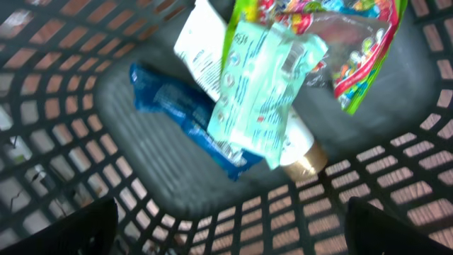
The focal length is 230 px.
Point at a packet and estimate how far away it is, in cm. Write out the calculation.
Location: (274, 56)
Opposite edges: (237, 146), (286, 28)
Size in the image = √((286 - 237)² + (146 - 28)²) = 128 px
Physical size ≈ 11.1 cm
Depth = focal length · physical size / size in the image = 230 · 11.1 / 128 = 19.9 cm
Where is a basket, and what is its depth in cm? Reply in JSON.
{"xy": [88, 151], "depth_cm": 26.8}
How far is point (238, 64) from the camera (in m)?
0.197
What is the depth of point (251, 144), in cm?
21.0
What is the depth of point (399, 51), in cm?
23.5
